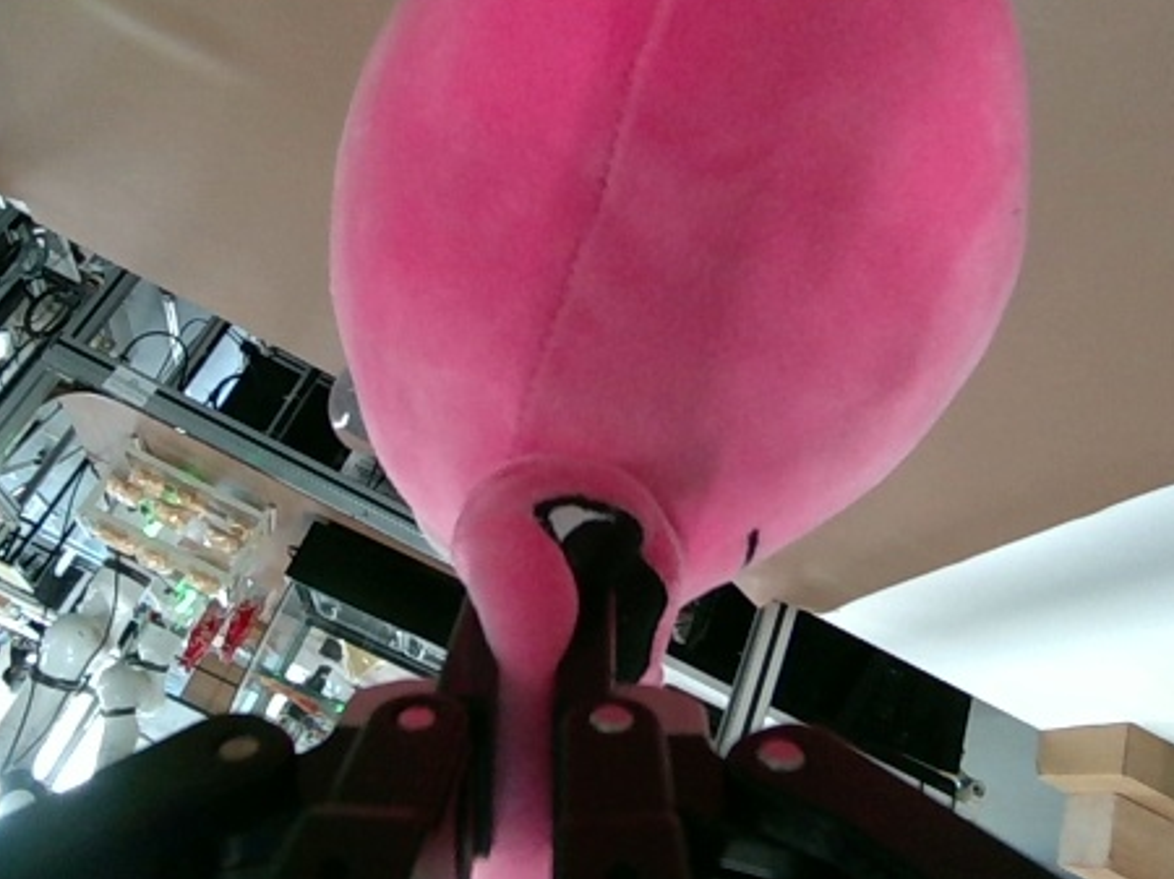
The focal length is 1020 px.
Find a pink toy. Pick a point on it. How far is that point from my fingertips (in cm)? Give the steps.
Where the fingertips would meet: at (538, 688), depth ~ 16.4 cm
Pink toy: at (679, 196), depth ~ 15.7 cm
Ahead = object depth - fingertip depth = 15.7 - 16.4 = -0.7 cm
Right of the fingertips ~ 2.2 cm
Down from the fingertips ~ -7.9 cm
Straight-line distance = sqrt(ahead**2 + right**2 + down**2) = sqrt((-0.7)**2 + 2.2**2 + (-7.9)**2) = 8.2 cm
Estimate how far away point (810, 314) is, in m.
0.160
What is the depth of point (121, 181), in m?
1.093
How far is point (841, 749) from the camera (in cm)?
11.3
